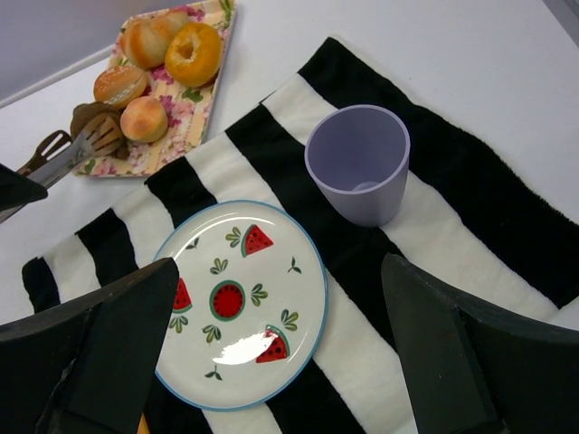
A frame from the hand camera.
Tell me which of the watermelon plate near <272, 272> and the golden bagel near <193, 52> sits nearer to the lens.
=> the watermelon plate
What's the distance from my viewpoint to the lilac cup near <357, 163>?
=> The camera is 33 cm from the lilac cup near <357, 163>.
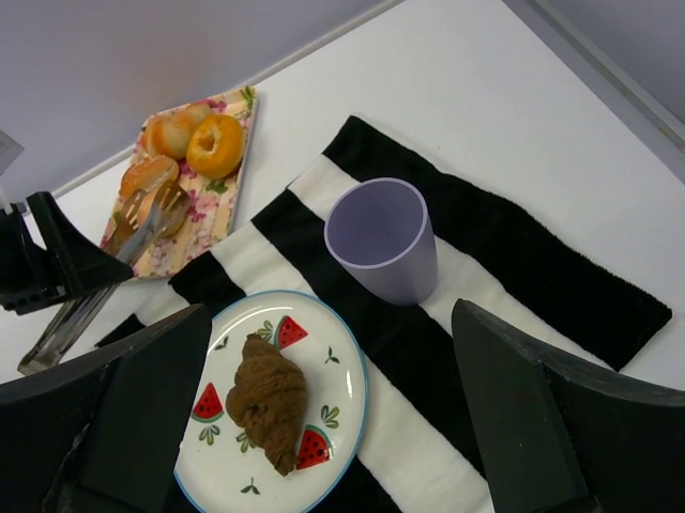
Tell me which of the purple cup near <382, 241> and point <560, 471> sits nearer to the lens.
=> point <560, 471>
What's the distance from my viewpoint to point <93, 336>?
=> The camera is 52 cm from point <93, 336>.
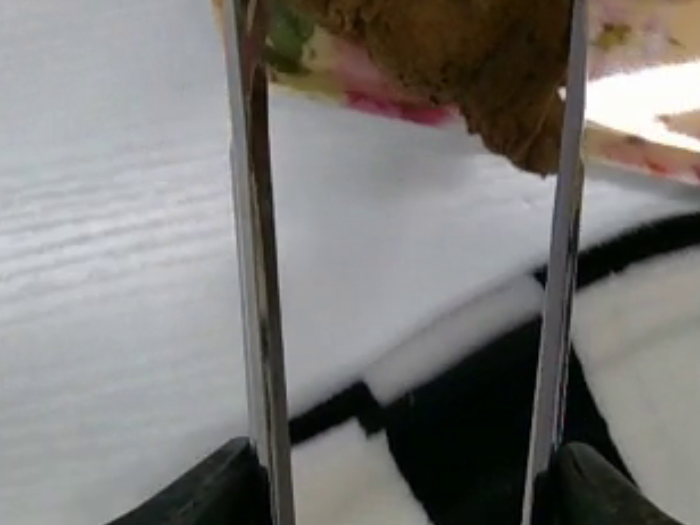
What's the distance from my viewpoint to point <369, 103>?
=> The camera is 24 cm from point <369, 103>.
